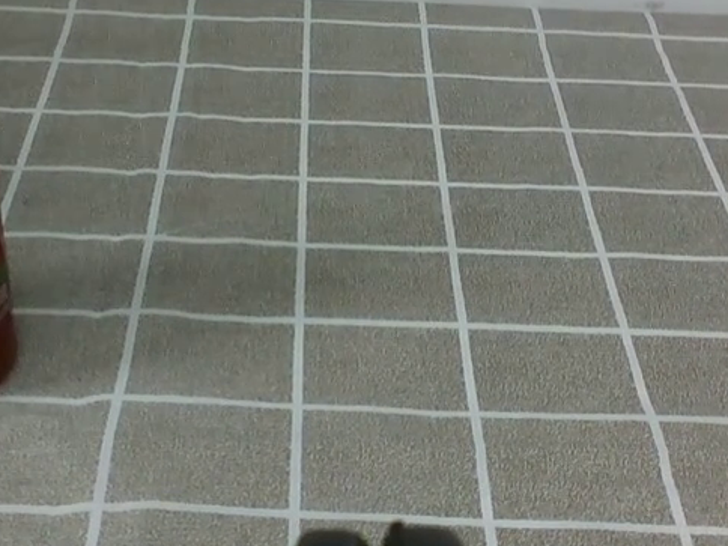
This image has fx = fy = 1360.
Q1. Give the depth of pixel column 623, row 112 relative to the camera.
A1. 55.6 centimetres

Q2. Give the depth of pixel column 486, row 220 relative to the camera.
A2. 48.1 centimetres

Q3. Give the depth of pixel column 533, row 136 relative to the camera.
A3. 53.4 centimetres

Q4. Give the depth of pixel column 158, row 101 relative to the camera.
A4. 53.0 centimetres

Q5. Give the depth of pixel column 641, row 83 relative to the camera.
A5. 57.7 centimetres

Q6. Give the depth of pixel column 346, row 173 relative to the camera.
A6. 49.9 centimetres

